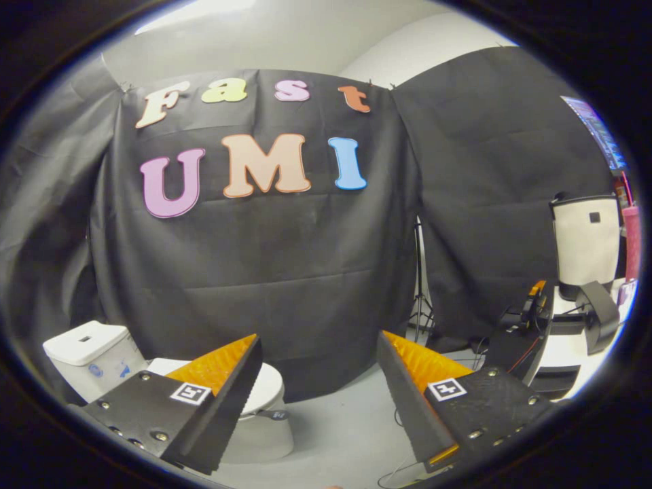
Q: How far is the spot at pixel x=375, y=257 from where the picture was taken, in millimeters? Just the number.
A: 950
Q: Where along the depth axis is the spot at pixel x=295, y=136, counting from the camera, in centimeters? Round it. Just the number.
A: 88
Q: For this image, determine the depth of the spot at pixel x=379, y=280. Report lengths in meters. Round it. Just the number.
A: 0.96
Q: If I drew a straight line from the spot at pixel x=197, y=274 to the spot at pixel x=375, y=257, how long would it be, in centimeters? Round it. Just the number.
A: 75
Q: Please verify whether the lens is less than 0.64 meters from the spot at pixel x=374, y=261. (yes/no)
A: no
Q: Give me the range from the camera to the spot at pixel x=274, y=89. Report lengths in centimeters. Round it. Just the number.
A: 87
